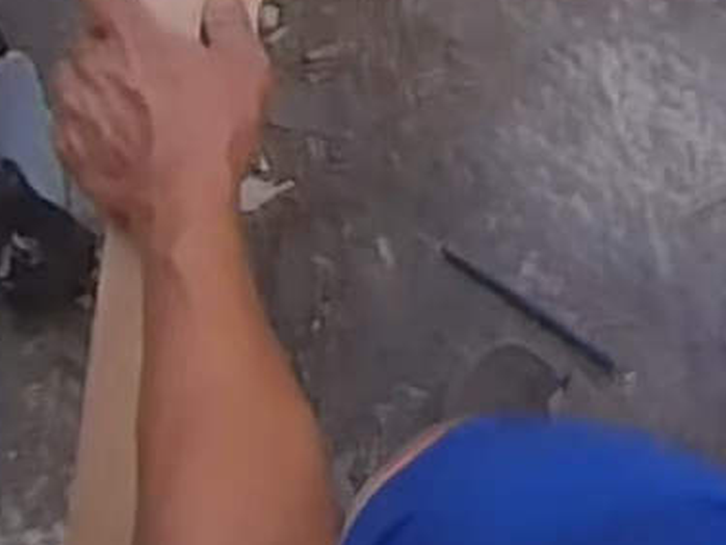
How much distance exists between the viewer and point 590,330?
864 millimetres

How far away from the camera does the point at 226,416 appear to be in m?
0.541

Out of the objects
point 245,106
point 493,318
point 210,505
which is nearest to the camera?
point 210,505

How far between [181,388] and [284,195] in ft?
1.124

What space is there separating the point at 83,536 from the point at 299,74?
34.2 cm

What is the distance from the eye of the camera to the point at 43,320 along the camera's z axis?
0.876 meters

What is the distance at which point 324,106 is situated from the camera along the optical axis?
0.889 meters

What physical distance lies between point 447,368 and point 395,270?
7.2 centimetres

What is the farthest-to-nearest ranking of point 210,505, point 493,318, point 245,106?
1. point 493,318
2. point 245,106
3. point 210,505

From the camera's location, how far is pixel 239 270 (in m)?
0.607

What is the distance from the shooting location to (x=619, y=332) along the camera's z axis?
34.06 inches

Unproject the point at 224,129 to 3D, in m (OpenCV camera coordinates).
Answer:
(-0.065, -0.068, 0.655)

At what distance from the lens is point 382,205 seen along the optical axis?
87.9cm

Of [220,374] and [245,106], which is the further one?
[245,106]

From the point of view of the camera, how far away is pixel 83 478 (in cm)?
69.2

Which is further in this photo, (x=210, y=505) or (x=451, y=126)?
(x=451, y=126)

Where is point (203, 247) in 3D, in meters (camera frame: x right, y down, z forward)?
(-0.070, -0.011, 0.607)

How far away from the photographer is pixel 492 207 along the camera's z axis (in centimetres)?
87.4

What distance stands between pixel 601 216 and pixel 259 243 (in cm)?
22.3

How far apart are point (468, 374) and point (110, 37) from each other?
0.298 m

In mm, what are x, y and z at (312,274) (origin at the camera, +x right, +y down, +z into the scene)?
(-32, 1, 878)

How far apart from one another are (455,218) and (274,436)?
360 mm

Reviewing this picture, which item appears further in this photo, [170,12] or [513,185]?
[513,185]
